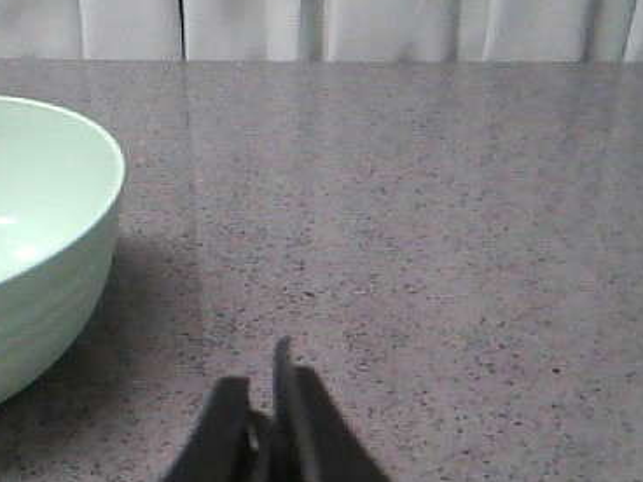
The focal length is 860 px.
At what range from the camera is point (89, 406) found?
15.05 inches

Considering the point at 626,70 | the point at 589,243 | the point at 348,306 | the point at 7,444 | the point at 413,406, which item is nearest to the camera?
the point at 7,444

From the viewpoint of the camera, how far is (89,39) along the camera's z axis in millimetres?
757

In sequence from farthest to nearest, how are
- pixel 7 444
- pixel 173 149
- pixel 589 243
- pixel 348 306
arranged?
pixel 173 149, pixel 589 243, pixel 348 306, pixel 7 444

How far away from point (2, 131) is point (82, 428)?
0.163 m

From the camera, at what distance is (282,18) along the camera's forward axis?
0.760 m

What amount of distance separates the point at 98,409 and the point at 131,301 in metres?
0.082

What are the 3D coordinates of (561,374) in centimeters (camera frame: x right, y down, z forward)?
(11.1, 6.2, 41.4)

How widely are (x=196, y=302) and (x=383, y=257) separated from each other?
0.367 ft

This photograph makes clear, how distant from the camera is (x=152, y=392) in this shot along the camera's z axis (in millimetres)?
392

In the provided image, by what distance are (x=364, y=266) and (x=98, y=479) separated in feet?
0.649

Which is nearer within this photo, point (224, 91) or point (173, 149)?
point (173, 149)

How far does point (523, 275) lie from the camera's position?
0.485 metres

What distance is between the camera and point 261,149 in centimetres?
61.4

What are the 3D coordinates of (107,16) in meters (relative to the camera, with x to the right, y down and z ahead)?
(-0.190, -0.199, 0.746)

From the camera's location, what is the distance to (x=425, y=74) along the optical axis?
0.746 m

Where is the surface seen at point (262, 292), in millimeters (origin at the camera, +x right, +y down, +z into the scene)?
(-31, 28, 462)

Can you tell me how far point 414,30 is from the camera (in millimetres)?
761

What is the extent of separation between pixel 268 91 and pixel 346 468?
0.639m

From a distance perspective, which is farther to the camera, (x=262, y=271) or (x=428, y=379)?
(x=262, y=271)

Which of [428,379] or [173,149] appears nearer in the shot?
[428,379]

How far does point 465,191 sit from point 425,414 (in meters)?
0.216

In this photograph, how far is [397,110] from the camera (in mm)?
678
